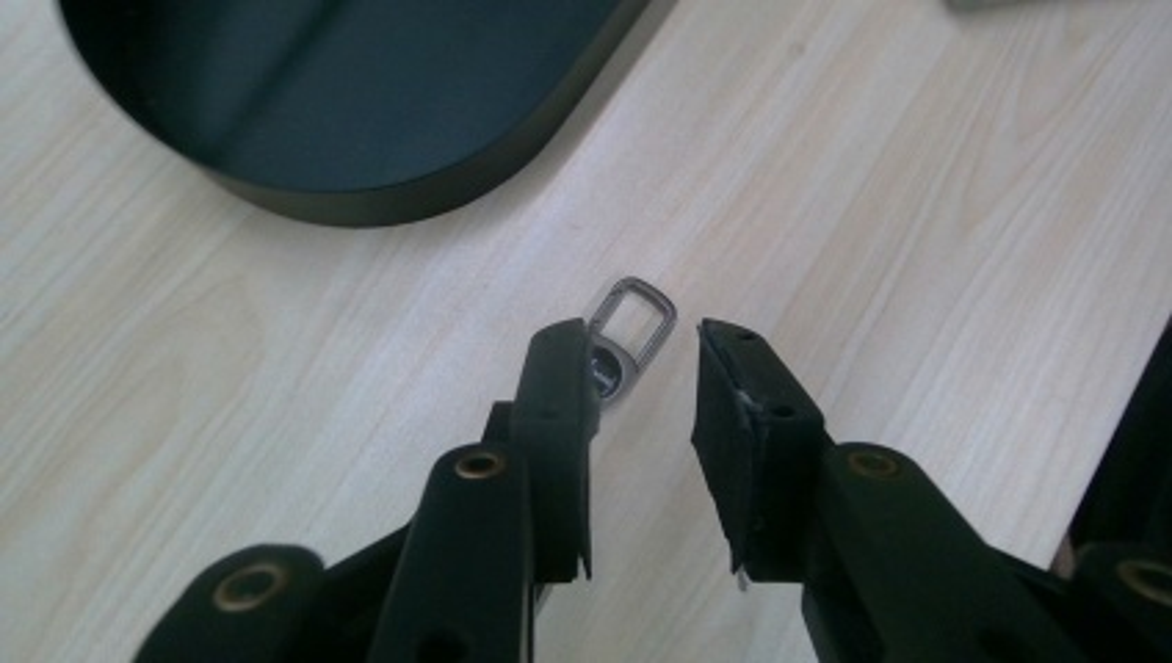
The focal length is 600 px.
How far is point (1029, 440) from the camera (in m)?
0.19
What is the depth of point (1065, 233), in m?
0.20
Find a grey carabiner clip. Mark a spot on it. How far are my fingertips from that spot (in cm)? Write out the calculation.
Where the fingertips would meet: pixel (637, 371), depth: about 11.4 cm
Grey carabiner clip: pixel (617, 366), depth: about 18.2 cm
Forward = object depth - fingertip depth = 18.2 - 11.4 = 6.8 cm
Right of the fingertips: about 0.0 cm
Down from the fingertips: about 0.3 cm
Distance = sqrt(forward^2 + right^2 + down^2) = sqrt(6.8^2 + 0.0^2 + 0.3^2) = 6.8 cm
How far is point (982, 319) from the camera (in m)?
0.19
